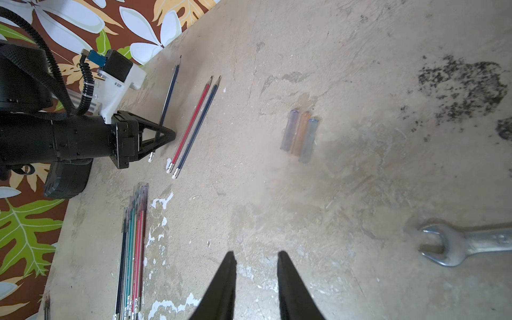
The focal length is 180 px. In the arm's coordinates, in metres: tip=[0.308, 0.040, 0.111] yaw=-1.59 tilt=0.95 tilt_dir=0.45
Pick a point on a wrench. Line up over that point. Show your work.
Wrench: at (463, 244)
Going straight down, the gripper lands at: (311, 247)
Error right in the picture ≈ 0.106 m
Error up in the picture ≈ 0.006 m
Picture right, in the arm's axes = (cos(yaw), sin(yaw)) = (cos(-1.59), sin(-1.59)) = (-0.019, -1.000)
Picture up, in the arm's axes = (-sin(yaw), cos(yaw)) = (1.000, -0.019)
Move = error right × picture right + error up × picture up = 0.106 × (-0.019, -1.000) + 0.006 × (1.000, -0.019) = (0.004, -0.106) m
Target = tip + move = (0.308, 0.040) + (0.004, -0.106) = (0.312, -0.066) m
Length of the move = √(0.004² + (-0.106)²) = 0.106 m
Lined up before moving (within 0.02 m)? 0.106 ≥ 0.02, so no
